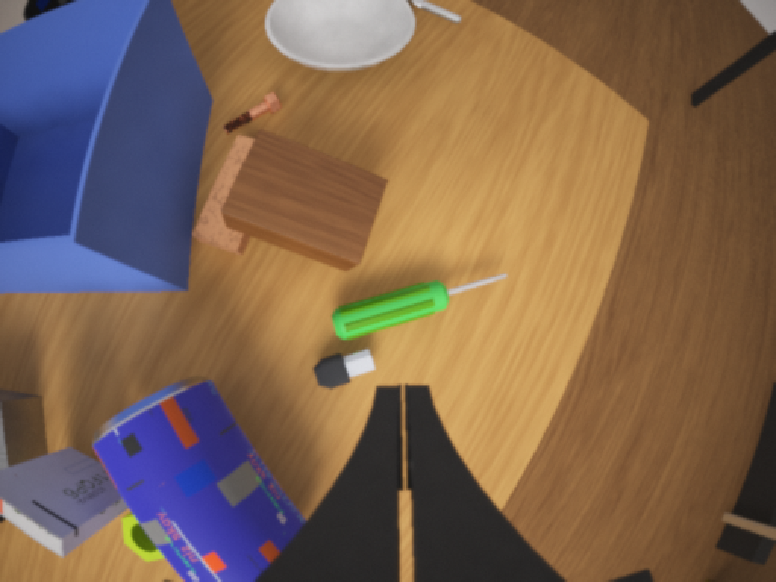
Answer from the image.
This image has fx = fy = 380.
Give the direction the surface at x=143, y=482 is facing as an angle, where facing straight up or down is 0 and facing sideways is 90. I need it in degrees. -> Approx. 4°
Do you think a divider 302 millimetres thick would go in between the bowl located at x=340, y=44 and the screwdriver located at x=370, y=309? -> Nope
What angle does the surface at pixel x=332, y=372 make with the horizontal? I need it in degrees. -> Approx. 2°
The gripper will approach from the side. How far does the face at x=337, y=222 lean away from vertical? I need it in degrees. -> Approx. 78°
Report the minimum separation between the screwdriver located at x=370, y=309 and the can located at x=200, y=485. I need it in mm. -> Approx. 70 millimetres
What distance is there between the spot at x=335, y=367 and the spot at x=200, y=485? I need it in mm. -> Approx. 94 millimetres
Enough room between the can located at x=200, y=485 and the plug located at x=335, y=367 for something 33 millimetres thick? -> Yep
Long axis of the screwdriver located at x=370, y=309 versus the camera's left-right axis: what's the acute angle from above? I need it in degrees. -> Approx. 17°
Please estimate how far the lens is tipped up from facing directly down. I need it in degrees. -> Approx. 11°
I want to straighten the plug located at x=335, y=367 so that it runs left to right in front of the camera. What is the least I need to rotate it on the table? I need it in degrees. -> Approx. 19°
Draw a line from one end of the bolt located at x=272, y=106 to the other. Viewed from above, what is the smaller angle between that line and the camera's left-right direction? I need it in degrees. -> Approx. 36°
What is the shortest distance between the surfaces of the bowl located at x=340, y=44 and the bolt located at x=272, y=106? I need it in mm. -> Approx. 25 millimetres
